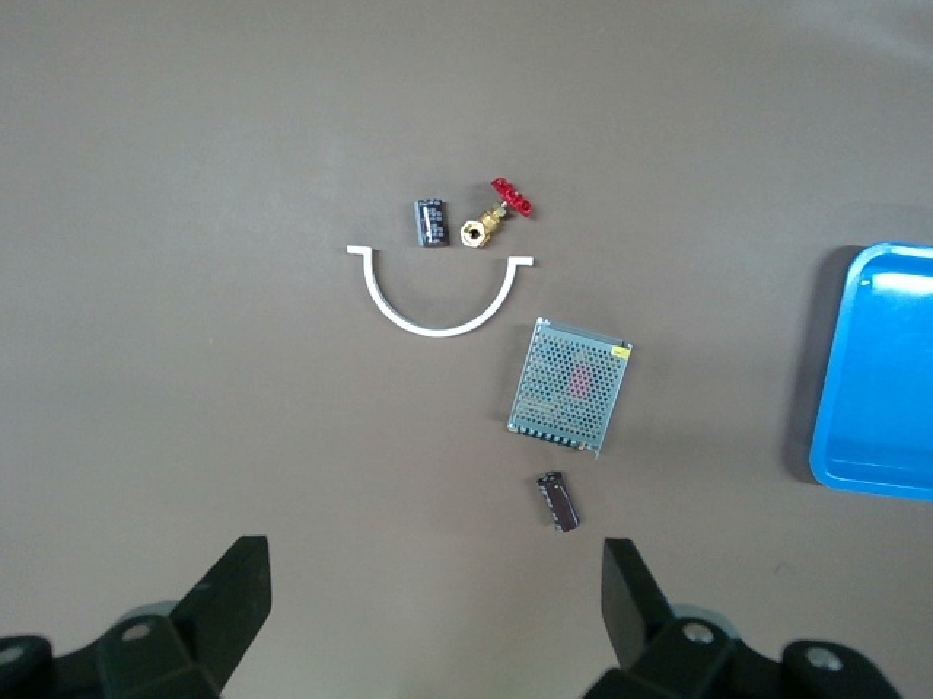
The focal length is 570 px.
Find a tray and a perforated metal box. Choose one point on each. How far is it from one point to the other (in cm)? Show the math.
Tray: pixel (872, 436), depth ~ 62.0 cm
Perforated metal box: pixel (575, 367), depth ~ 60.1 cm
Gap across the image ~ 34.3 cm
Depth gap = 62.0 - 60.1 = 1.9 cm
Straight-line distance = sqrt(gap across the image**2 + depth gap**2) = sqrt(34.3**2 + 1.9**2) = 34.4 cm
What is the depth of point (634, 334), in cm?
62.0
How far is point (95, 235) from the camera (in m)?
0.633
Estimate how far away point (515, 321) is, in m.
0.624
